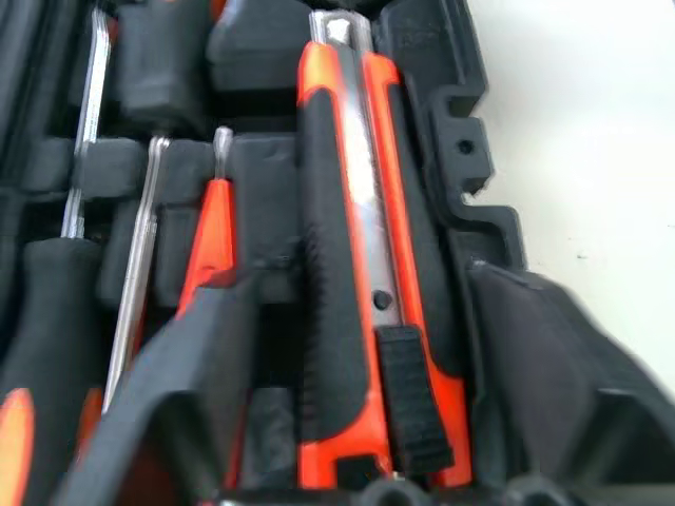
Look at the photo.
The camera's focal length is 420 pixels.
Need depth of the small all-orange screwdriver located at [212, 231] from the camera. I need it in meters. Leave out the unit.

0.109

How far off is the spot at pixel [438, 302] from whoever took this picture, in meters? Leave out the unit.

0.100

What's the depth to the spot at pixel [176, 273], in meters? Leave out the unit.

0.110

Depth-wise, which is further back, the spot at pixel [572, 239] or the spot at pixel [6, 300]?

spot at pixel [572, 239]

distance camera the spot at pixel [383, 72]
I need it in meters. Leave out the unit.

0.122

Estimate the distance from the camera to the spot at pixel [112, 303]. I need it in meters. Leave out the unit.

0.107

